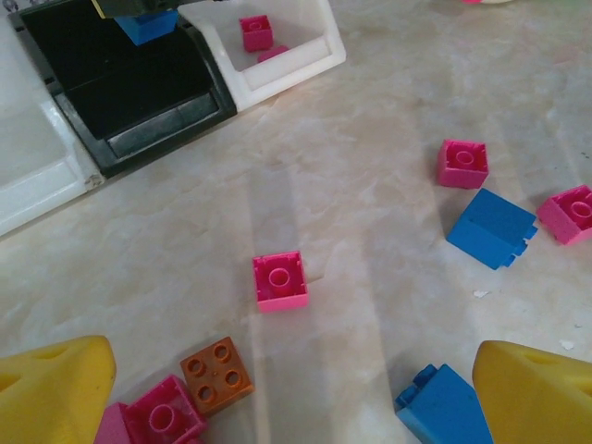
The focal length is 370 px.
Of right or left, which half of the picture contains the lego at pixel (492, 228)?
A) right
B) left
A)
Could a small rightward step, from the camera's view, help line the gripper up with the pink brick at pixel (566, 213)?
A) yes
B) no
A)
